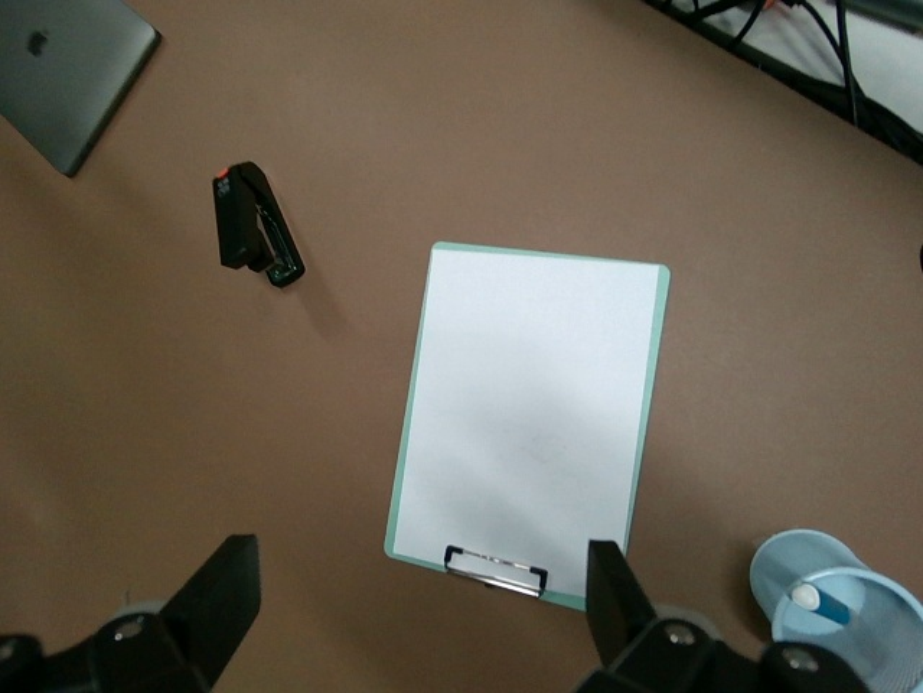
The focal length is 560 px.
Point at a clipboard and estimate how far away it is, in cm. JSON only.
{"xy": [540, 342], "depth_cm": 50.9}
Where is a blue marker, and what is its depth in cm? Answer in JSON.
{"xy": [809, 598], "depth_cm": 33.8}
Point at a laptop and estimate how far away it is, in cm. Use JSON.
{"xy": [72, 54], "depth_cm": 68.6}
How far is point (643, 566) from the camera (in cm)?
47.4
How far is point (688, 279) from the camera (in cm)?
47.7
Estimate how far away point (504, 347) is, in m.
0.519
